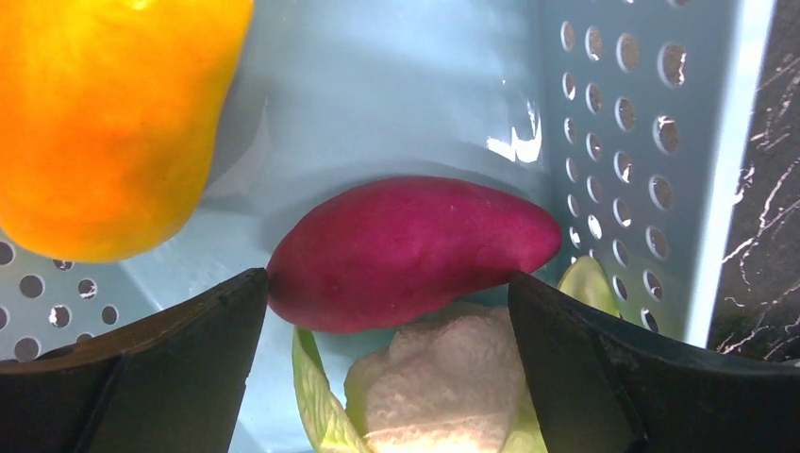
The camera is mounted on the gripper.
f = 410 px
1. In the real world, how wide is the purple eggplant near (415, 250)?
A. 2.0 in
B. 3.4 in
A. 2.0 in
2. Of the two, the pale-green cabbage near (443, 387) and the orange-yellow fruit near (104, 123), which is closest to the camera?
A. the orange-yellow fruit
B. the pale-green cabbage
A. the orange-yellow fruit
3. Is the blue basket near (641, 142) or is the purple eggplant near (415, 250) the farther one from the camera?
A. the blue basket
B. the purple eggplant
B. the purple eggplant
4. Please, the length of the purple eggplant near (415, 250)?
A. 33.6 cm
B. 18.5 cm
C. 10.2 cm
C. 10.2 cm
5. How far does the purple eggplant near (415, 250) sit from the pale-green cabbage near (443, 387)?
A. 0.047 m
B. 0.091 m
A. 0.047 m
